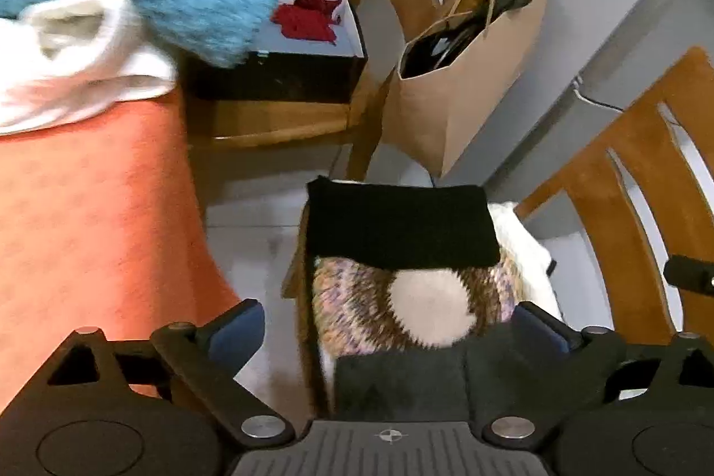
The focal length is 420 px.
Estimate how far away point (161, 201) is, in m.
0.26
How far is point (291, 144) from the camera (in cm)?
81.2
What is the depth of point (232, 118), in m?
0.75
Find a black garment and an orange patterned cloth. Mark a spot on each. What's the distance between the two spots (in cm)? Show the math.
Black garment: at (394, 228), depth ≈ 69.0 cm
Orange patterned cloth: at (73, 226), depth ≈ 20.5 cm
Difference in the image plane ≈ 20.5 cm
Depth difference = 69.0 - 20.5 = 48.5 cm
Total distance = sqrt(difference in the image plane^2 + depth difference^2) = sqrt(20.5^2 + 48.5^2) = 52.7 cm
